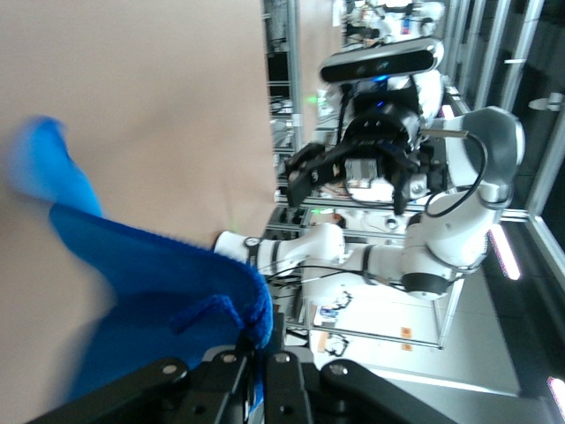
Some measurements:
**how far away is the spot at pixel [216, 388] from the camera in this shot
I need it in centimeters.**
around 9.6 centimeters

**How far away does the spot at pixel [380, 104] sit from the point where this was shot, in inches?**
around 13.9 inches

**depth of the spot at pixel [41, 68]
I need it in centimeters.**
around 49.4 centimeters

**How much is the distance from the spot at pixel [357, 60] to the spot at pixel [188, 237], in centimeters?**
around 72.0 centimeters

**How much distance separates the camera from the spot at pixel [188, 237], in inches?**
around 36.7 inches

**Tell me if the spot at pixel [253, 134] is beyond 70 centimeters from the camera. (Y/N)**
Y

